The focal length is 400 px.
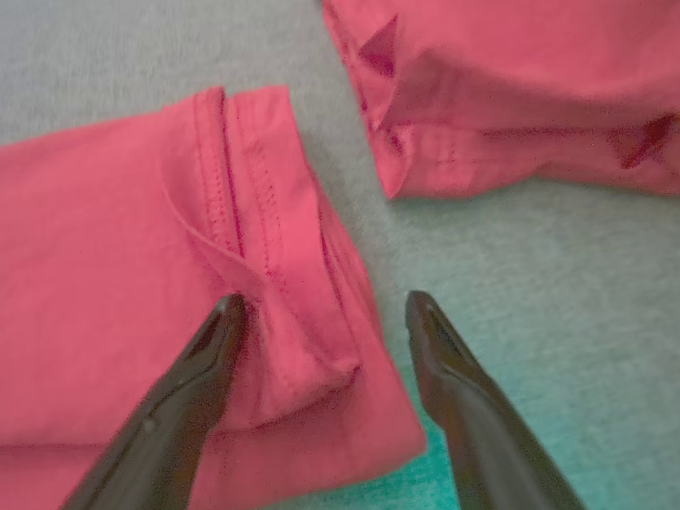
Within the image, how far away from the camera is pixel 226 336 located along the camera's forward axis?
0.089 m

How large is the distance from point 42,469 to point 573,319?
0.472 ft

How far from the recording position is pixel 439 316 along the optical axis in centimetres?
9.6

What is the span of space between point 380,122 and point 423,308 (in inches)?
2.37

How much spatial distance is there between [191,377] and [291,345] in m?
0.023

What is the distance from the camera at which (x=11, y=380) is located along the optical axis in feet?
0.304

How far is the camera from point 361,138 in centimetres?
14.5

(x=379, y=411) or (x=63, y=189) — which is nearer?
(x=379, y=411)

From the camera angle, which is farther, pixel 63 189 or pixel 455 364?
pixel 63 189

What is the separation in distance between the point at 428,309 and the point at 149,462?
0.221 feet

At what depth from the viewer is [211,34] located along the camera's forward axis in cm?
17.8

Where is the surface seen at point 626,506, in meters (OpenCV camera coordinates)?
(0.067, 0.059, 0.092)

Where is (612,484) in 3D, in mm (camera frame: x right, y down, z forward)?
(65, 55, 94)

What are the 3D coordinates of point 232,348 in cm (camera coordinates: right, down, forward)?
(-2.4, 2.1, 8.9)

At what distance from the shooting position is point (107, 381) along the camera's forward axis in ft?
0.307

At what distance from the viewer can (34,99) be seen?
0.156m

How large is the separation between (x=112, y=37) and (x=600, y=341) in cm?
22.4

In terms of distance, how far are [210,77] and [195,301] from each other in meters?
0.103

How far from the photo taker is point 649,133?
12.4 cm

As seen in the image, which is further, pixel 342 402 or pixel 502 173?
pixel 502 173

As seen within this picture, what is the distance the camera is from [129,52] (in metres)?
0.172
